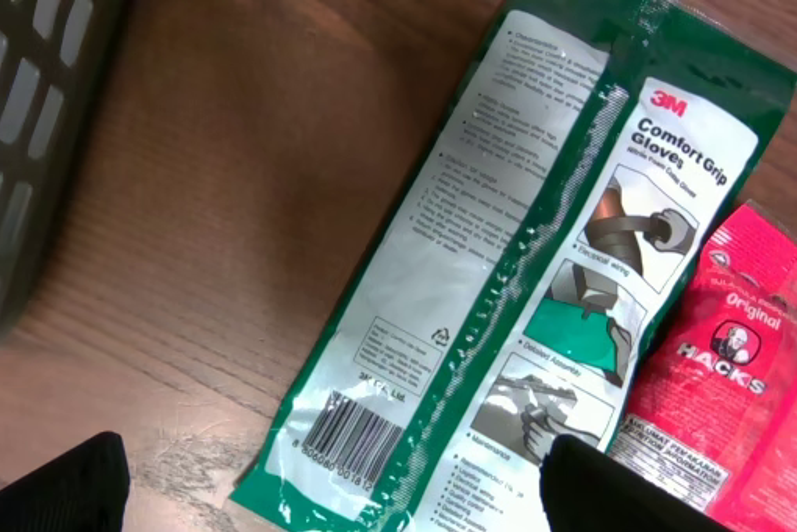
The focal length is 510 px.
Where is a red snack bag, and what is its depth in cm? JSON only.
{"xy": [722, 438], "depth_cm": 21.0}
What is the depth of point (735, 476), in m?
0.21
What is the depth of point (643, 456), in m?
0.22
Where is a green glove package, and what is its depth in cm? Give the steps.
Position in the image: (618, 108)
Edges: (390, 217), (642, 353)
Size in pixels = √((642 - 390)² + (353 - 217)²) = 286 px
Real size ≈ 12.8 cm
Depth = focal length × real size / size in pixels = 510 × 12.8 / 286 = 22.8 cm
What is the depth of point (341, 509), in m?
0.22
